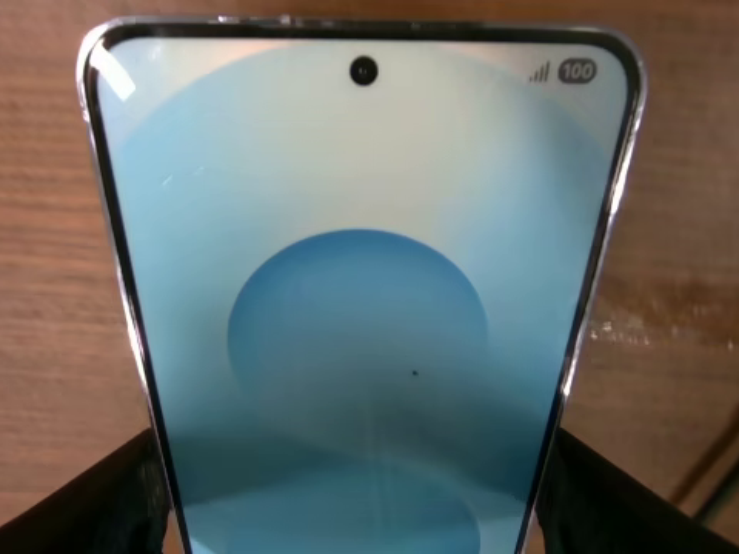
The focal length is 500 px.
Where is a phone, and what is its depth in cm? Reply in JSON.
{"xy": [362, 171], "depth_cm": 6.4}
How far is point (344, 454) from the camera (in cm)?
8.4
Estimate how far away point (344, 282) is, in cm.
7.0
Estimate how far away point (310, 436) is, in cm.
8.2
